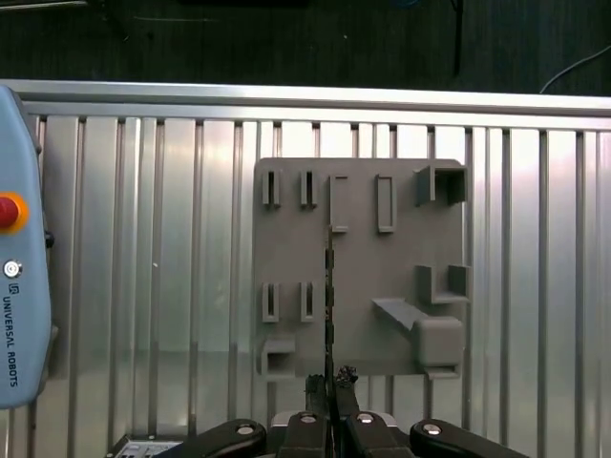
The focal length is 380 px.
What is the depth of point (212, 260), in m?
0.379
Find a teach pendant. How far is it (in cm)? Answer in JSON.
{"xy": [19, 287], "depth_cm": 32.9}
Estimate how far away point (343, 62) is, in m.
1.181
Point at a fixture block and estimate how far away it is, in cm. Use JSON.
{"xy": [363, 268], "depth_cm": 37.7}
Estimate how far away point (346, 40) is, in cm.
118.4
